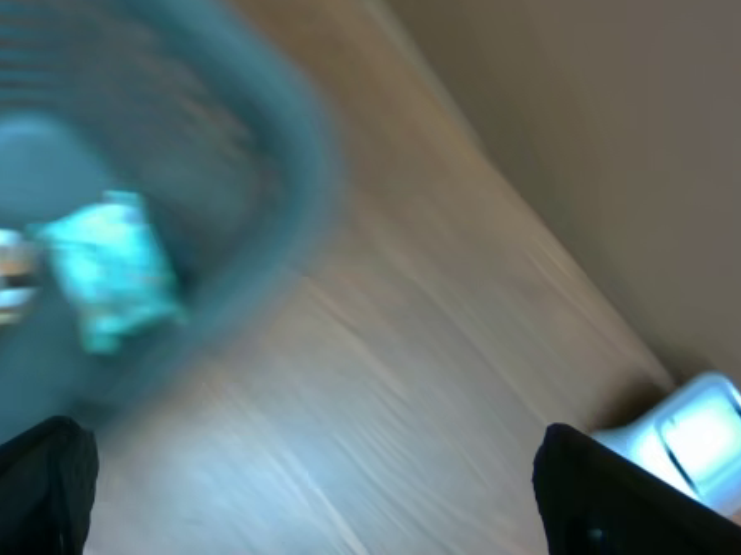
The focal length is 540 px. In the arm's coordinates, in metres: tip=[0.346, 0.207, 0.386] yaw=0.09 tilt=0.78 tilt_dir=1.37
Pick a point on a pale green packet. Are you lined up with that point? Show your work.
Pale green packet: pixel (115, 275)
Going straight down, the gripper lands at: (178, 417)
Error right in the picture ≈ -0.060 m
Error up in the picture ≈ 0.107 m
Picture right, in the arm's axes = (cos(yaw), sin(yaw)) = (cos(0.09), sin(0.09)) = (0.996, 0.090)
Picture up, in the arm's axes = (-sin(yaw), cos(yaw)) = (-0.090, 0.996)
Move = error right × picture right + error up × picture up = -0.060 × (0.996, 0.090) + 0.107 × (-0.090, 0.996) = (-0.069, 0.101) m
Goal = tip + move = (0.346, 0.207) + (-0.069, 0.101) = (0.277, 0.308) m
Length of the move = √((-0.069)² + 0.101²) = 0.122 m
Lined up (within 0.02 m)? 0.122 ≥ 0.02, so no
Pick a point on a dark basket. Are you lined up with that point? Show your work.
Dark basket: pixel (12, 83)
Going straight down, the gripper lands at: (178, 417)
Error right in the picture ≈ -0.152 m
Error up in the picture ≈ 0.251 m
Picture right, in the arm's axes = (cos(yaw), sin(yaw)) = (cos(0.09), sin(0.09)) = (0.996, 0.090)
Picture up, in the arm's axes = (-sin(yaw), cos(yaw)) = (-0.090, 0.996)
Move = error right × picture right + error up × picture up = -0.152 × (0.996, 0.090) + 0.251 × (-0.090, 0.996) = (-0.174, 0.236) m
Goal = tip + move = (0.346, 0.207) + (-0.174, 0.236) = (0.172, 0.443) m
Length of the move = √((-0.174)² + 0.236²) = 0.293 m
Lined up (within 0.02 m)? 0.293 ≥ 0.02, so no
